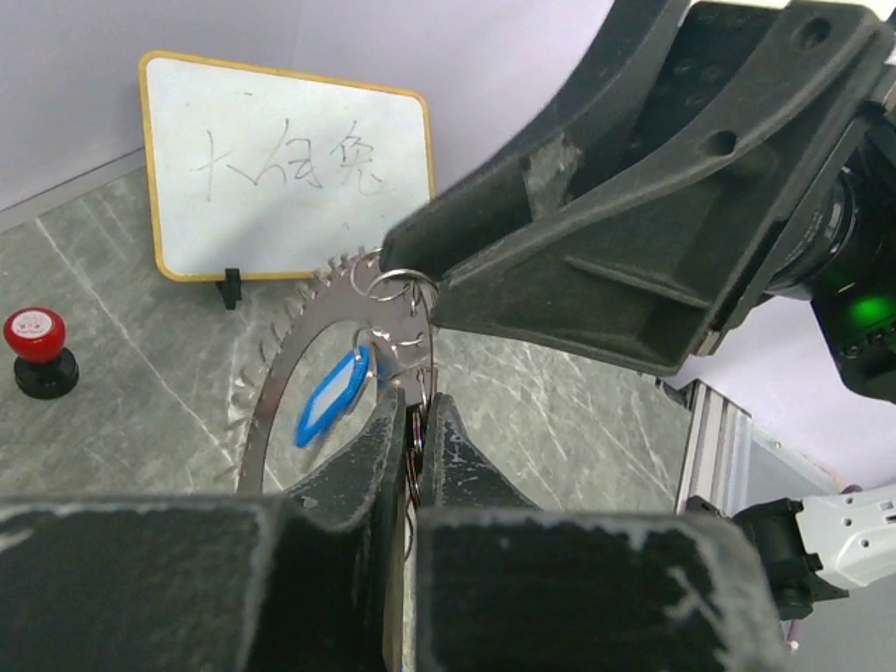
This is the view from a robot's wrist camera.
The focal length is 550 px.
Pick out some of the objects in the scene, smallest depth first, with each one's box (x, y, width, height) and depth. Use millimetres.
blue plastic tag: [294, 344, 77, 104], 189 mm
small whiteboard: [140, 52, 294, 229], 543 mm

